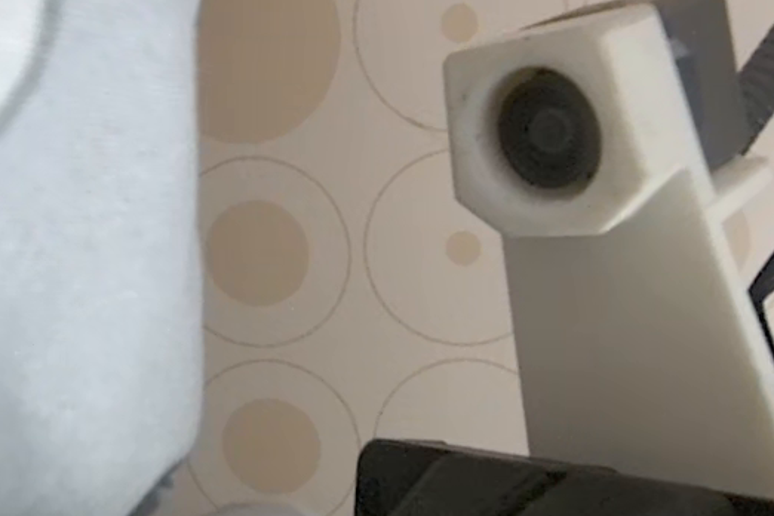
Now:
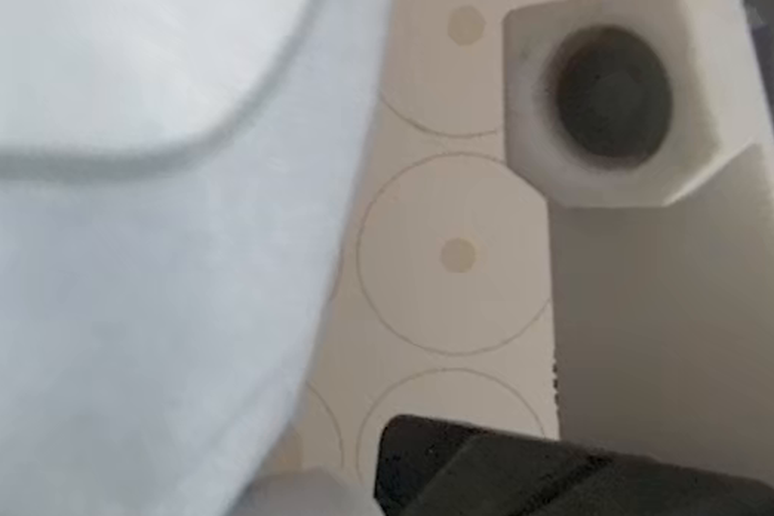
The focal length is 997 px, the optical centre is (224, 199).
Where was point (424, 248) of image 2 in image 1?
[429, 241]
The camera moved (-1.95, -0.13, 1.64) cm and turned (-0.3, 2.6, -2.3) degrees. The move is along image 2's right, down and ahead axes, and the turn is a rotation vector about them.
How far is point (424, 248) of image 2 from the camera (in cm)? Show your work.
In image 1: (429, 241)
Lens distortion: small
Without the rotation = (429, 241) rotated by (0.3, -2.6, 2.3) degrees = (380, 243)
Parallax in x = 380 - 424 = -44 px
Pixels from centre = 380 - 224 = 156 px
Depth = (focal length * move right - pixels from centre * move ahead) / parallax = (997 * (-1.95) - 156 * 1.64) / (-44) = (-1944.15 - 255.84) / (-44) = -2199.99 / (-44) = 50.0 cm
